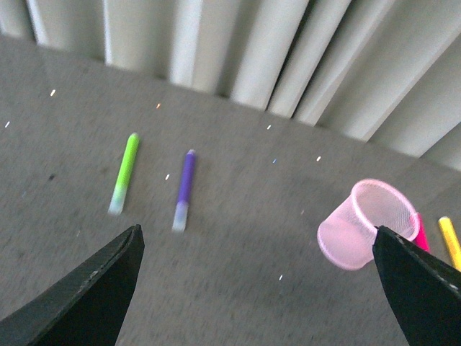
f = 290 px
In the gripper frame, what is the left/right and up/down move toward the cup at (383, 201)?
right by 19.8 centimeters, then down by 15.1 centimeters

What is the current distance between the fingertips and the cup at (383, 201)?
~34.6 centimeters

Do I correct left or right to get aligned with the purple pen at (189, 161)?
left

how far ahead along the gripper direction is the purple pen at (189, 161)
~30.6 centimeters

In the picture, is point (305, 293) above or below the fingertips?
below

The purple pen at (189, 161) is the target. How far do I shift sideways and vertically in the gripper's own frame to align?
left by 6.9 centimeters, then down by 12.5 centimeters

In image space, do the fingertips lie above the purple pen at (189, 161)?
no

